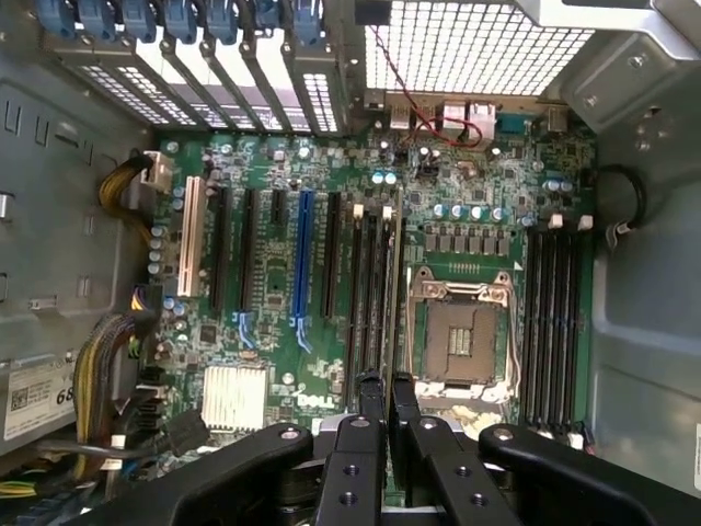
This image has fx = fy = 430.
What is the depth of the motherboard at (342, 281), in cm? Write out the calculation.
Physical span ≈ 30.8 cm
Edge pixels: (163, 289), (589, 271)
Span in the image = √((589 − 163)² + (289 − 271)²) = 426 px
Distance = focal length × physical span / span in the image = 430 × 30.8 / 426 = 31.1 cm
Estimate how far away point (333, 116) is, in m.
0.278
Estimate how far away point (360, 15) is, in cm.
18.6
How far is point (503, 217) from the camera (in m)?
0.308
